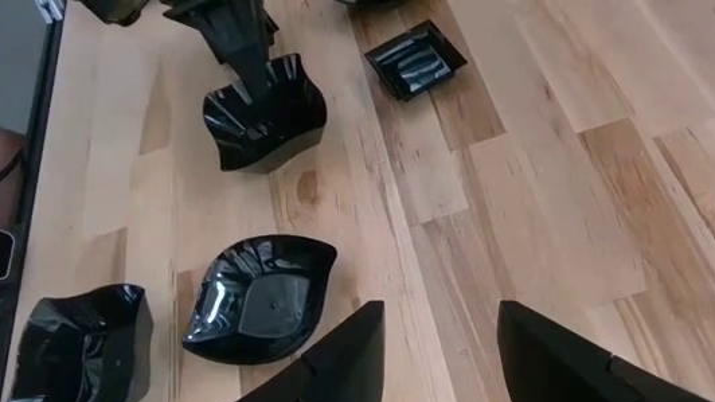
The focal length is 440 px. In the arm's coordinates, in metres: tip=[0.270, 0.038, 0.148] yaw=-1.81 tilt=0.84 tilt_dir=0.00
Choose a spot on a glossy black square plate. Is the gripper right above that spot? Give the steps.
Glossy black square plate: pixel (417, 61)
Spot straight below the gripper: (495, 393)
Gap right in the image ≈ -0.039 m
Gap up in the image ≈ 0.248 m
Image right, in the arm's axes = (cos(yaw), sin(yaw)) = (cos(-1.81), sin(-1.81)) = (-0.237, -0.972)
Image up, in the arm's axes = (-sin(yaw), cos(yaw)) = (0.972, -0.237)
Move = gap right * image right + gap up * image up = -0.039 * (-0.237, -0.972) + 0.248 * (0.972, -0.237) = (0.250, -0.021) m
New position = tip + move = (0.270, 0.038) + (0.250, -0.021) = (0.520, 0.017) m
Distance to move = sqrt(0.250^2 + (-0.021)^2) = 0.251 m
Lined up (within 0.02 m)? 0.251 >= 0.02, so no
